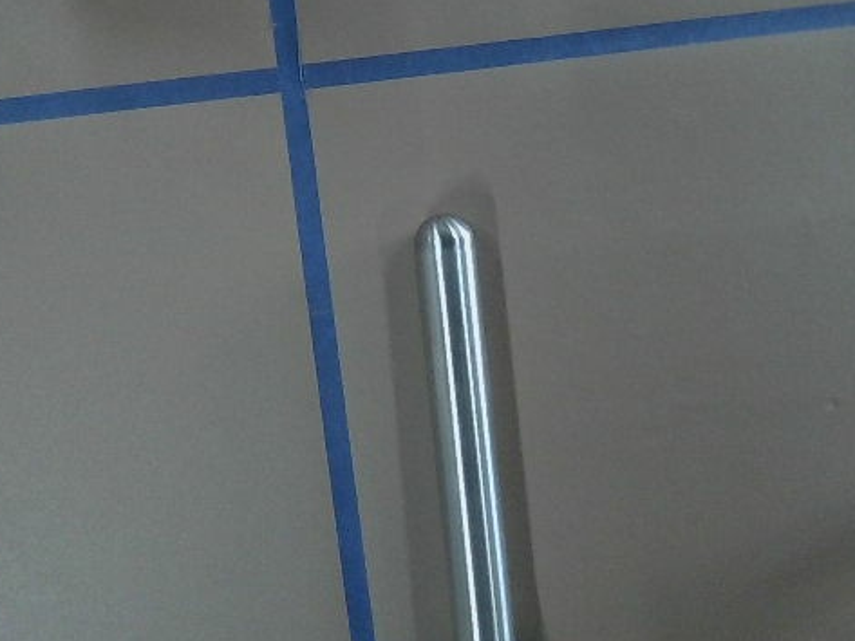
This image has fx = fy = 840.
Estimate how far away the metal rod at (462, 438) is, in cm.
32.7
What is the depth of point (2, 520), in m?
0.333
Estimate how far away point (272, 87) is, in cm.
32.6
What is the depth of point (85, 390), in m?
0.331
